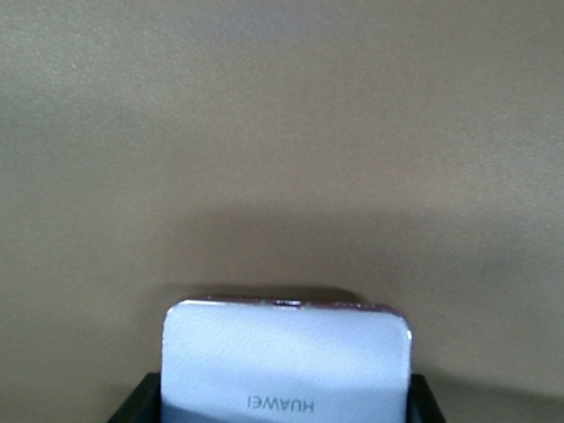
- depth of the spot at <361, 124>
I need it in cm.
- 14.8 cm or so.
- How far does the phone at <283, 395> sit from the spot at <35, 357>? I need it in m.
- Estimated: 0.087 m.
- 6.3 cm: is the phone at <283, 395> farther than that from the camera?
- yes
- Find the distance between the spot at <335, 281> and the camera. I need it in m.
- Roughly 0.154 m.
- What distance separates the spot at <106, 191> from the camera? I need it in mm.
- That's 150 mm.
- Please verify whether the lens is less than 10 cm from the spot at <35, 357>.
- no
